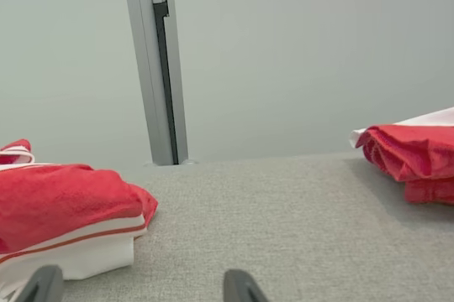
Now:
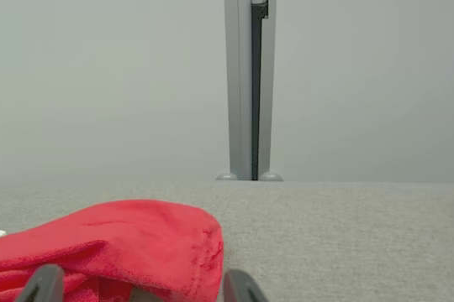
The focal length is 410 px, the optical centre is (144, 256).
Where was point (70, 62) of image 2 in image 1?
out of view
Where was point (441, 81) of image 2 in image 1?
[327, 65]
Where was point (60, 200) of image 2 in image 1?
out of view
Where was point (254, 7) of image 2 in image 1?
[155, 6]
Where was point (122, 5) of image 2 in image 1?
[31, 9]
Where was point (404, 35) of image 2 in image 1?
[290, 25]
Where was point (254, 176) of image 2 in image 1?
[175, 165]
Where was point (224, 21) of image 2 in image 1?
[128, 20]
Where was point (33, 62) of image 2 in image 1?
out of view
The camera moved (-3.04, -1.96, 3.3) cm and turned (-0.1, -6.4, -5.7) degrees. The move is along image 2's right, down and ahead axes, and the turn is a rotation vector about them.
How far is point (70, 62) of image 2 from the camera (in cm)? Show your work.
Match in image 1: out of view, so can't triangulate
Depth ~ 64.3 cm
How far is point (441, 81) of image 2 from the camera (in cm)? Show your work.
Match in image 1: (327, 65)
Lens distortion: too large to triangulate
Depth ~ 50.8 cm
